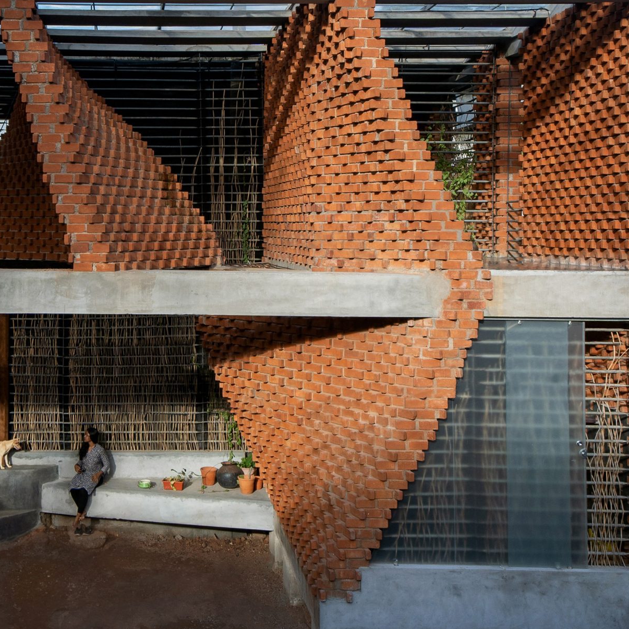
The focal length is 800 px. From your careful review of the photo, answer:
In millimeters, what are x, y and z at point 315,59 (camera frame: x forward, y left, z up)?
(7634, -6, 2434)

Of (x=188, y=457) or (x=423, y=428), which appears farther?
(x=188, y=457)

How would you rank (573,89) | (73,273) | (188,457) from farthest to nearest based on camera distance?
(188,457) → (573,89) → (73,273)

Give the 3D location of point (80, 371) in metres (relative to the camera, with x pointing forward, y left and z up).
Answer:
(11.23, 3.32, -0.81)

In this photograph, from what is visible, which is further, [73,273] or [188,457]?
[188,457]

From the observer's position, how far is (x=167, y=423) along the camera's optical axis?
1127 cm

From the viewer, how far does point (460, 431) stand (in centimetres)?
717

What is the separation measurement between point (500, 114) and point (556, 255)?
1.92 metres

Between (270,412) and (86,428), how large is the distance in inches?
141

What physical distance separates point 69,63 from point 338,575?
647 cm

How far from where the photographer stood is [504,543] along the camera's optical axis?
23.5ft

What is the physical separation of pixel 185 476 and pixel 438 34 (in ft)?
21.5

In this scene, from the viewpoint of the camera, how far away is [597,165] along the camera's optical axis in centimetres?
771

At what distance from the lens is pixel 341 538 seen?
23.4 feet

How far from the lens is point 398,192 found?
699cm

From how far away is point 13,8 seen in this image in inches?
271

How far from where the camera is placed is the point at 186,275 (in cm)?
677

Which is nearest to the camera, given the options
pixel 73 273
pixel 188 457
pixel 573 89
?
pixel 73 273

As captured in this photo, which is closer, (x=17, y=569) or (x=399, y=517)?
(x=399, y=517)

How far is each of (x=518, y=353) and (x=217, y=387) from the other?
210 inches

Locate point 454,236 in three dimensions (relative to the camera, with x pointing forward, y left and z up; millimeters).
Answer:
(6984, -1219, 681)

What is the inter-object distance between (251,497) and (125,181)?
462 centimetres

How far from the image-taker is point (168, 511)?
33.8ft
